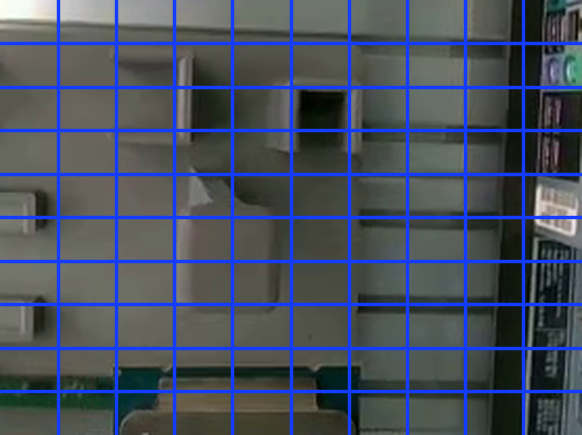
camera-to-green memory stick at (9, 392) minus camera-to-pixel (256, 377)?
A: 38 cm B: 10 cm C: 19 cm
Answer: C
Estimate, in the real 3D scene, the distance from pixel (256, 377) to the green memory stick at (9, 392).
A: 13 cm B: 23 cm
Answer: B
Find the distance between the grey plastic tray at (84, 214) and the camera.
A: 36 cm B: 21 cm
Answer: A
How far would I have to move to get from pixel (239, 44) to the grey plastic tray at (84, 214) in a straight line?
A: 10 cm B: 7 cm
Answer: A
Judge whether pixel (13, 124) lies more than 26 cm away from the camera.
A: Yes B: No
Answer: A
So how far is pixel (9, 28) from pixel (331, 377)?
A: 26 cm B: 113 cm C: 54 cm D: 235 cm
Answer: A
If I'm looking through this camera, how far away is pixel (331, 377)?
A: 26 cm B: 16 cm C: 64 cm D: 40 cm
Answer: B
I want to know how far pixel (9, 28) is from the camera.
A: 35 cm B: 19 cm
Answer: A
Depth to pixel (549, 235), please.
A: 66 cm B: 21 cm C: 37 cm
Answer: C
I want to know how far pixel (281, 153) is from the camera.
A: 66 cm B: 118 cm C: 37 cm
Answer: C
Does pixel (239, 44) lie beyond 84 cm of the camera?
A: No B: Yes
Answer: A
